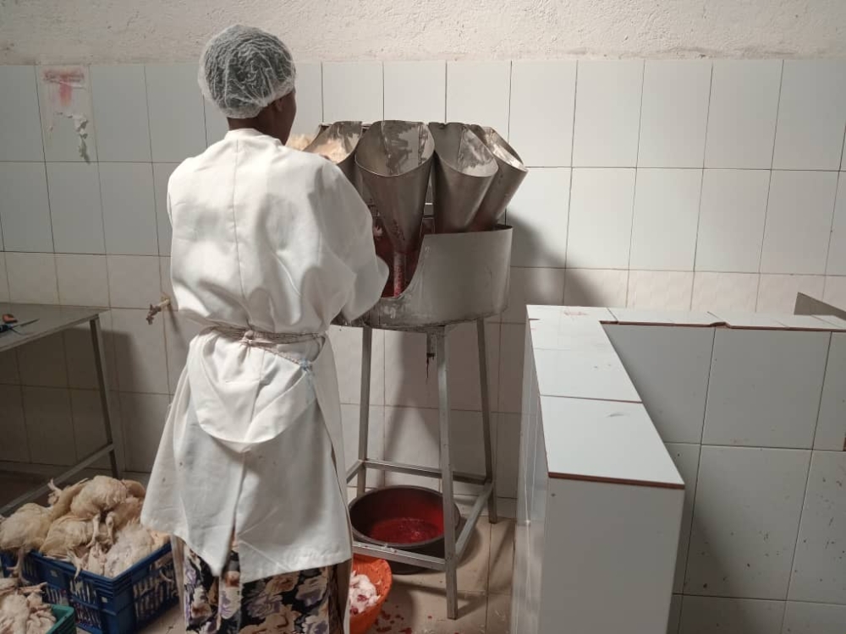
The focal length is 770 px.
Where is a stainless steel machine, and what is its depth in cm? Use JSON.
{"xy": [435, 283], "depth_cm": 199.2}
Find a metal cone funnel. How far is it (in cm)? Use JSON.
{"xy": [398, 182], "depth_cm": 186.8}
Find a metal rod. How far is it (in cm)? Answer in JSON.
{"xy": [446, 474], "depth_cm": 221.1}
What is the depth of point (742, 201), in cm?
243.8
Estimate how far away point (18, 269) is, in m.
2.895
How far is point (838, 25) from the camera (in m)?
2.322
